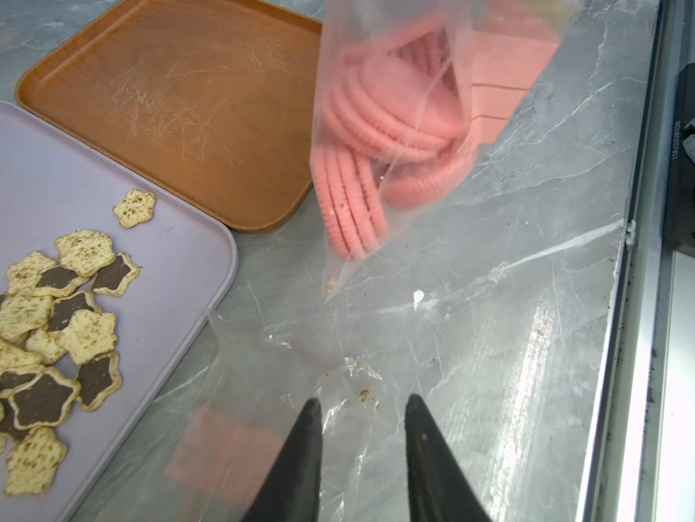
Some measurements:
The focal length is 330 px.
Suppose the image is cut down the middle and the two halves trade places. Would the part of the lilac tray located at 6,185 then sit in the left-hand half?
No.

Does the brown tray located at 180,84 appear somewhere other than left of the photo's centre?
No.

